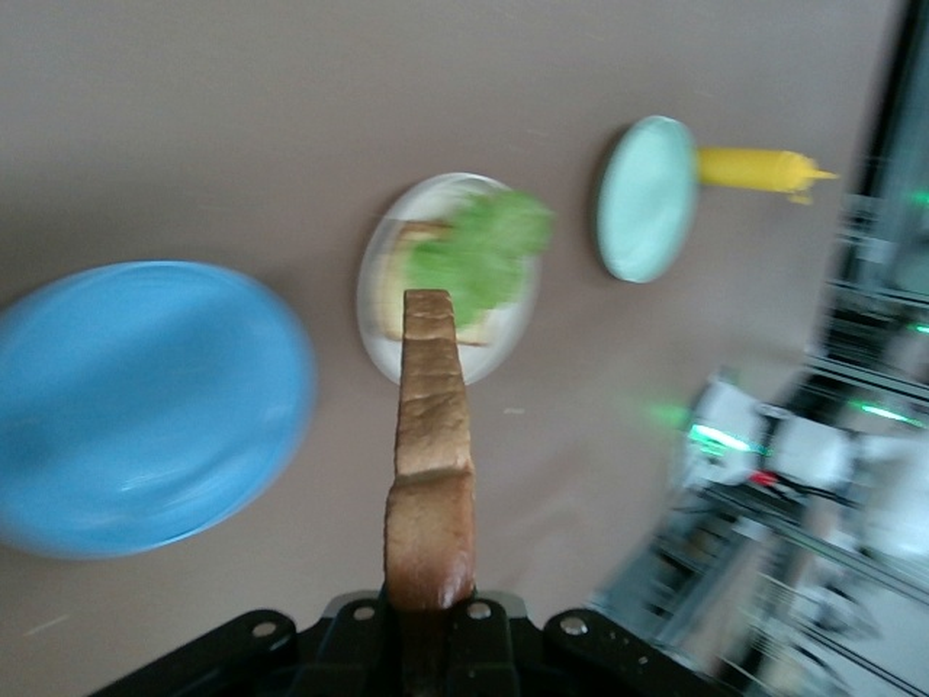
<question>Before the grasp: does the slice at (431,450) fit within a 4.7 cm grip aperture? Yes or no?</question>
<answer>Yes.</answer>
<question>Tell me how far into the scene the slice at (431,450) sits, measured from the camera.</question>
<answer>Its depth is about 14.3 cm.</answer>
